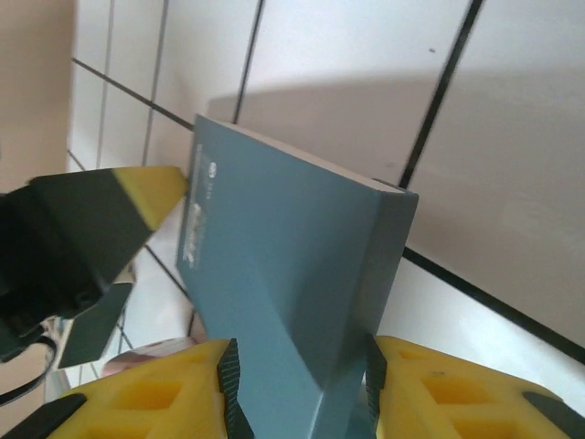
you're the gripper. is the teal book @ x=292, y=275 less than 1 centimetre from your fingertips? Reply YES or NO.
NO

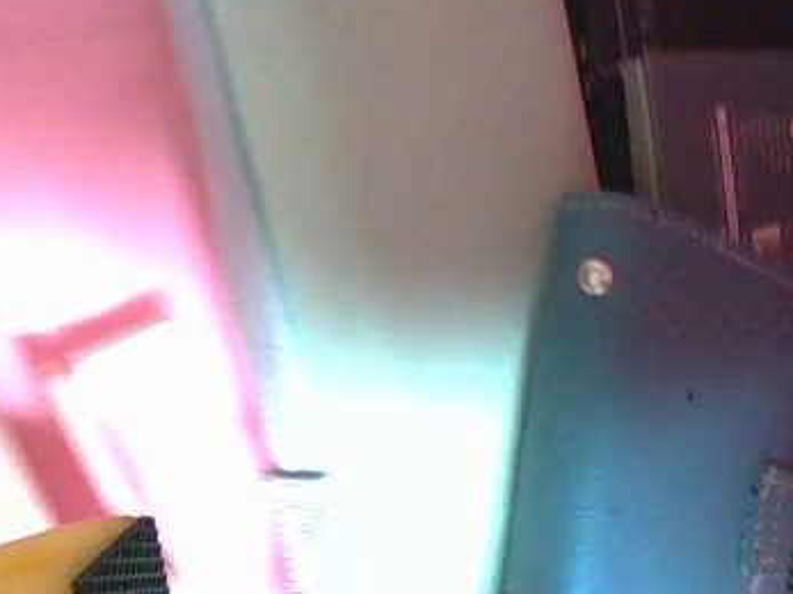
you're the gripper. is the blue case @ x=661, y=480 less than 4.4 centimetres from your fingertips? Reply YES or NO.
NO

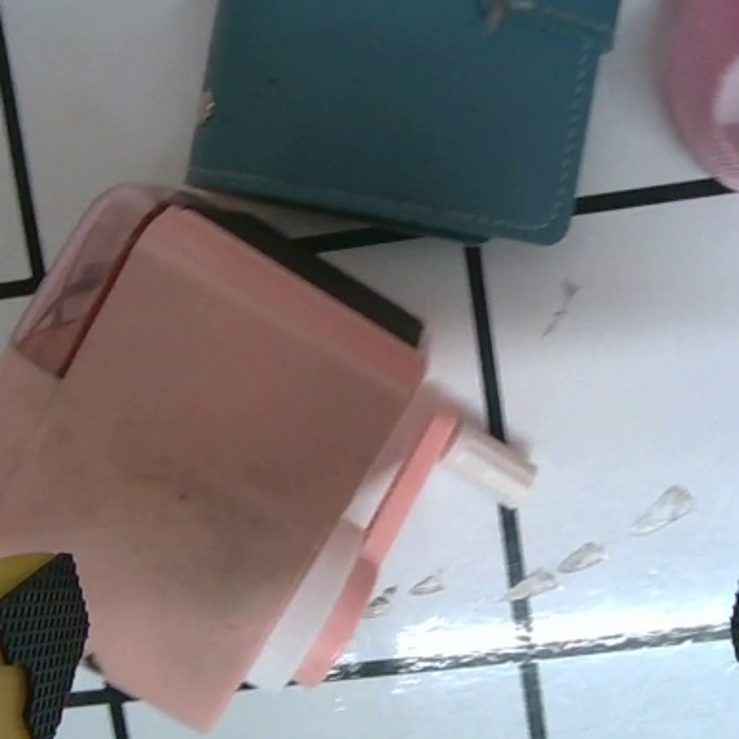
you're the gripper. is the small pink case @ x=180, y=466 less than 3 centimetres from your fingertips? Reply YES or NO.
NO

